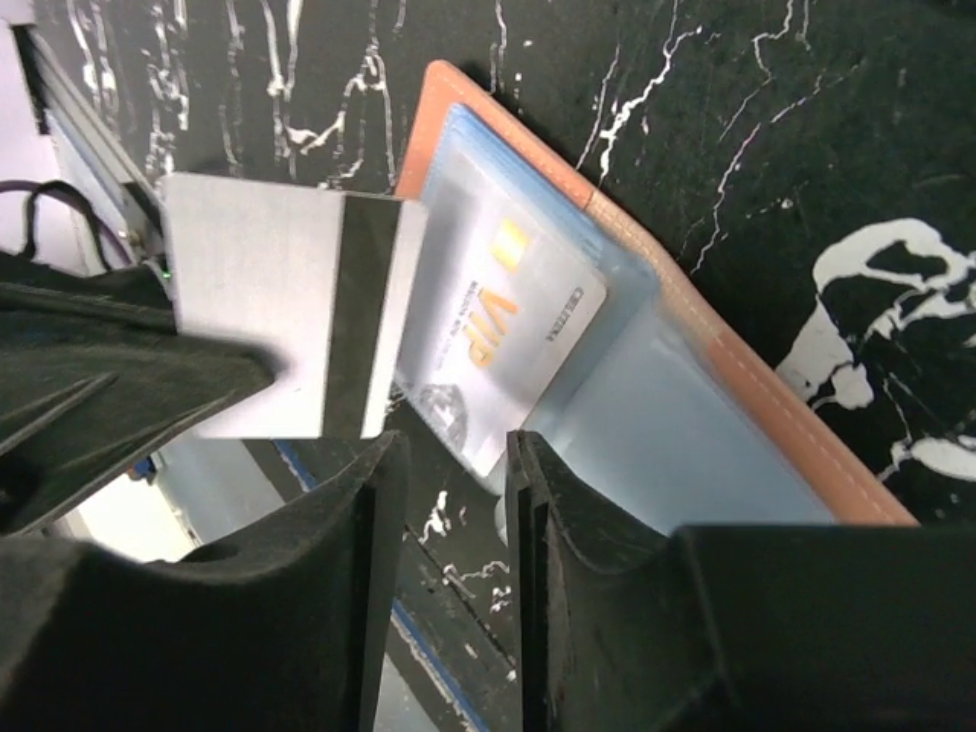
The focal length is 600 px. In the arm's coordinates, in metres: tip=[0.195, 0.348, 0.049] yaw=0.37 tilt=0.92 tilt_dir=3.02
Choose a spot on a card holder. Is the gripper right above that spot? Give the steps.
Card holder: at (662, 397)
Going straight down, the gripper lands at: (521, 407)
Error right in the image ≈ 0.041 m
Error up in the image ≈ 0.022 m
Image right, in the arm's axes = (cos(yaw), sin(yaw)) = (cos(0.37), sin(0.37)) = (0.932, 0.362)
Image up, in the arm's axes = (-sin(yaw), cos(yaw)) = (-0.362, 0.932)
Move = error right * image right + error up * image up = 0.041 * (0.932, 0.362) + 0.022 * (-0.362, 0.932) = (0.030, 0.035) m
Goal = tip + move = (0.195, 0.348) + (0.030, 0.035) = (0.225, 0.383) m
Length of the move = sqrt(0.030^2 + 0.035^2) = 0.046 m
Lined up (within 0.02 m)? 0.046 >= 0.02, so no
